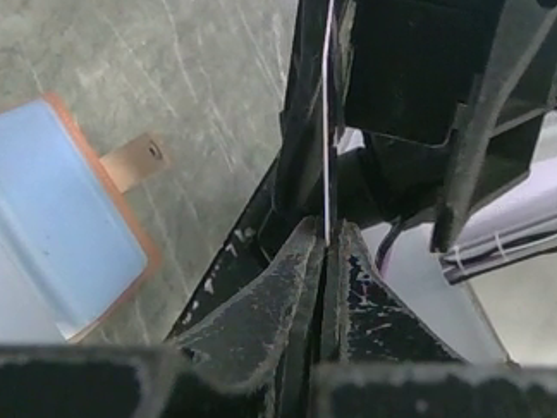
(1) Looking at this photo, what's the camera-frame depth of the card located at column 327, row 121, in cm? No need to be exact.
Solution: 17 centimeters
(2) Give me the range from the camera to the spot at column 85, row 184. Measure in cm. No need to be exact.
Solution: 34 centimeters
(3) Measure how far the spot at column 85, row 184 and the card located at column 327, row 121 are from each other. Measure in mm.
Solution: 200 millimeters
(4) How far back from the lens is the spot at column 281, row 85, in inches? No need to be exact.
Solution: 24 inches
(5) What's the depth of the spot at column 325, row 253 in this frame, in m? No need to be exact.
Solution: 0.12 meters
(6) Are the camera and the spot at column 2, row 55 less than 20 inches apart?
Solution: yes
